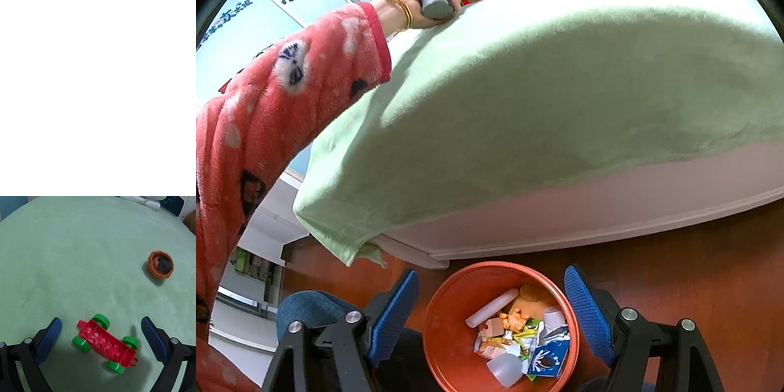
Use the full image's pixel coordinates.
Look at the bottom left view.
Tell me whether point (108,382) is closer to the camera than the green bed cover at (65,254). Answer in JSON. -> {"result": true}
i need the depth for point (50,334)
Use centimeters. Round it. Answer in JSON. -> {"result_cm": 9}
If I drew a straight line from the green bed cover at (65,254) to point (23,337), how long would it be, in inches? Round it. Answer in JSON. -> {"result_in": 5}
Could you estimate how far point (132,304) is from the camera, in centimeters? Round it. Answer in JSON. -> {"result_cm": 15}
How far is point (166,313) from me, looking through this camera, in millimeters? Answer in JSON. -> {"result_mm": 151}
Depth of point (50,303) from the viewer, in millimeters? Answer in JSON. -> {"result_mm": 119}
